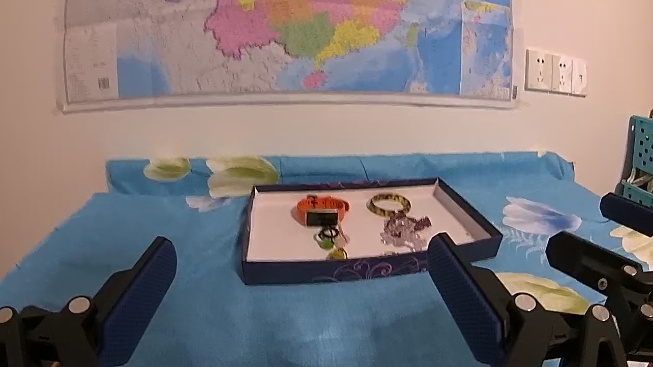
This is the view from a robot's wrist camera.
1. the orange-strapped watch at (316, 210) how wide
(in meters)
0.066 meters
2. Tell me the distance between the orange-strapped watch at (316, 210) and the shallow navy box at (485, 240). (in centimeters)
21.2 centimeters
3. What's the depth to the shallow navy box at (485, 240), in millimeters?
298 millimeters
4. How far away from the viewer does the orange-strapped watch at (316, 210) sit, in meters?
0.392 meters
